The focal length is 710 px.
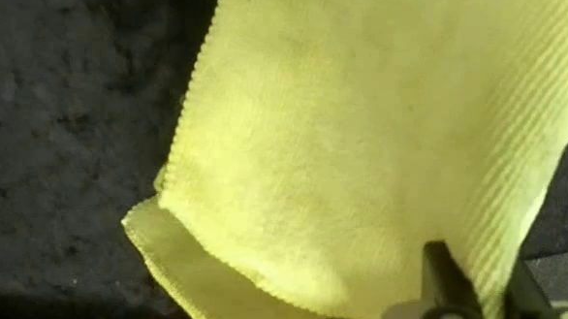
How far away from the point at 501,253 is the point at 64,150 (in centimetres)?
26.3

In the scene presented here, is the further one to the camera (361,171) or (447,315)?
(361,171)

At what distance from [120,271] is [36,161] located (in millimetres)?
79

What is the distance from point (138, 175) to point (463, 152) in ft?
0.80

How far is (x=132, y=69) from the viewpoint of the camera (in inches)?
13.53

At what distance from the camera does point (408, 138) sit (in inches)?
6.83

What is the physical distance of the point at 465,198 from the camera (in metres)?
0.15

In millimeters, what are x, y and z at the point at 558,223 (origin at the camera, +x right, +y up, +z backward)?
(179, -42, -448)

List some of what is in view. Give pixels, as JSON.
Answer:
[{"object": "yellow cloth", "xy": [419, 54]}]

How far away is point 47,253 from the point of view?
1.259 feet

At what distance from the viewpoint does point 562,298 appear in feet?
5.84

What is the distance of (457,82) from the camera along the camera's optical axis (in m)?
0.16

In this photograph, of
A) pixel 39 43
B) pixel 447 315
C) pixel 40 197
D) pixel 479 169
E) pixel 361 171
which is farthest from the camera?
pixel 40 197

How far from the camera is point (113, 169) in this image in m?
0.37

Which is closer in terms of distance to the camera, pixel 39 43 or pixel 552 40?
pixel 552 40

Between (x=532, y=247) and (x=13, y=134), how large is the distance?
0.32 m

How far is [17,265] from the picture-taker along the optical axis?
0.38 metres

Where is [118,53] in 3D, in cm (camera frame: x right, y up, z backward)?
(-7.6, 4.8, -33.9)
